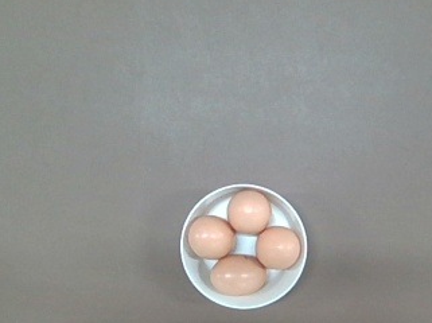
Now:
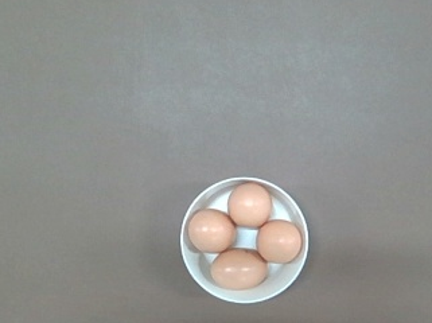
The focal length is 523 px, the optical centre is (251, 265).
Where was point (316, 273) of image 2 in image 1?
[315, 279]
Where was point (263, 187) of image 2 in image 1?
[262, 194]
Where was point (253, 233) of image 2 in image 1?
[252, 239]
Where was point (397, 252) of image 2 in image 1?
[395, 258]
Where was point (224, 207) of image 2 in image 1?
[223, 214]
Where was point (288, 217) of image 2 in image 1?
[287, 223]
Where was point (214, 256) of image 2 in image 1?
[214, 262]
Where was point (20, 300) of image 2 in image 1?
[21, 306]
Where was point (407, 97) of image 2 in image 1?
[404, 105]
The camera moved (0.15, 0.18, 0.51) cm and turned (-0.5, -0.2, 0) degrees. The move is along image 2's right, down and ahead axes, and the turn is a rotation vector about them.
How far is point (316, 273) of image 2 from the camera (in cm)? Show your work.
Same point in image 1: (315, 279)
Lens distortion: small
Corrected for the turn = (315, 279) rotated by (0.5, 0.2, 0) degrees = (317, 274)
Disparity in x = 317 - 316 = 1 px, too small to triangulate
Depth by eye ≈ 53.9 cm
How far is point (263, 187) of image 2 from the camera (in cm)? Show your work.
Same point in image 1: (262, 194)
Lens distortion: small
Corrected for the turn = (262, 194) rotated by (0.5, 0.2, 0) degrees = (264, 189)
Disparity in y = 189 - 187 = 2 px, too small to triangulate
Depth by eye ≈ 48.0 cm
